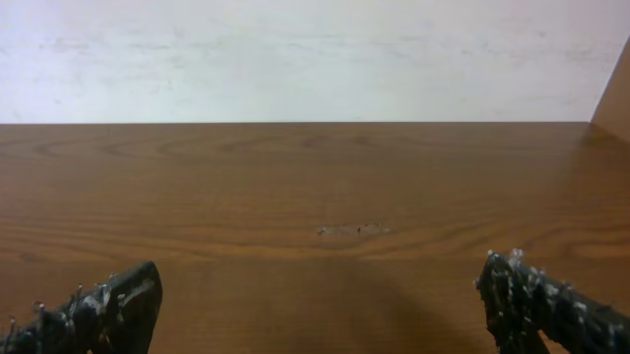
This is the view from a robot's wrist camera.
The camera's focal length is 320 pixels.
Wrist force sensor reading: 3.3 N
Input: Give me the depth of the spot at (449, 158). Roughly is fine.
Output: around 50 cm
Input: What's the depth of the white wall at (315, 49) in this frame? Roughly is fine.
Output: around 55 cm
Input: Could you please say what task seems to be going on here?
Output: No clear task; the gripper appears empty
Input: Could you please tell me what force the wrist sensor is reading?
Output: The wrist force sensor is reading 3.3 N.
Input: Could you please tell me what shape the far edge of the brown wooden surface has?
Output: The far edge of the brown wooden surface is a straight line.
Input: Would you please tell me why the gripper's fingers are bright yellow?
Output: The gripper's fingers are actually dark, nearly black, rather than bright yellow.
